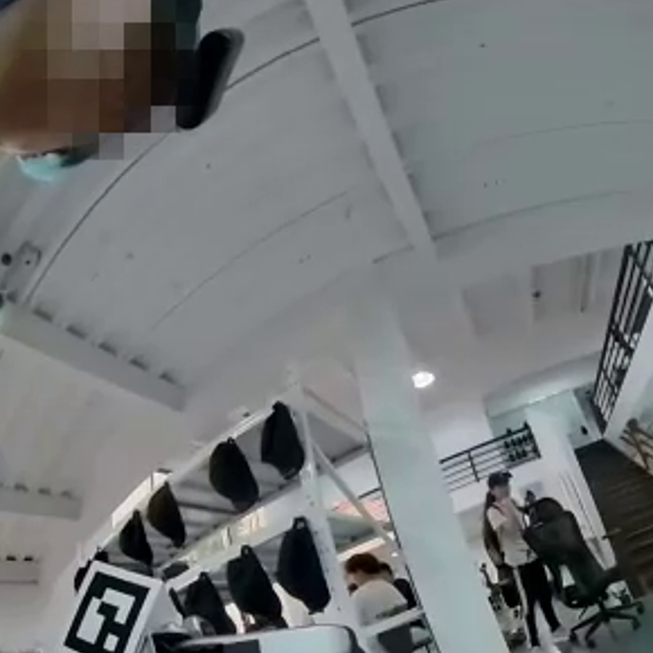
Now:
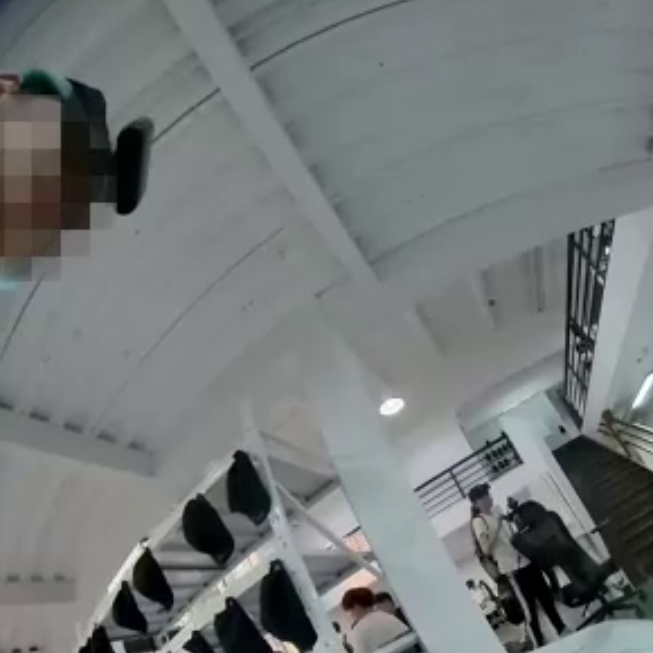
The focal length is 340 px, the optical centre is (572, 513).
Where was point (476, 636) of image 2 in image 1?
[479, 622]
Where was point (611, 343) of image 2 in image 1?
[649, 355]
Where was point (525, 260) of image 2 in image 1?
[579, 259]
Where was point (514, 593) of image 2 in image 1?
[515, 584]
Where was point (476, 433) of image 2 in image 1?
[499, 420]
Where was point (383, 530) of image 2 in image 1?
[406, 503]
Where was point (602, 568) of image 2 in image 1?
[606, 574]
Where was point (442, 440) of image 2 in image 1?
[465, 420]
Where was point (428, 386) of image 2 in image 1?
[460, 365]
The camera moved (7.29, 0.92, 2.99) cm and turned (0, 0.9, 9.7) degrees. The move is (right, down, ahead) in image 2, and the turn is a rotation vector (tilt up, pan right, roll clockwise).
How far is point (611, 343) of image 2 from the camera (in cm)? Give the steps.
Match in image 1: (649, 355)
Lens distortion: too large to triangulate
Estimated depth ≈ 395.1 cm
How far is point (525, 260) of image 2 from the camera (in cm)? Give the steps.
Match in image 1: (579, 259)
Lens distortion: too large to triangulate
Estimated depth ≈ 597.4 cm
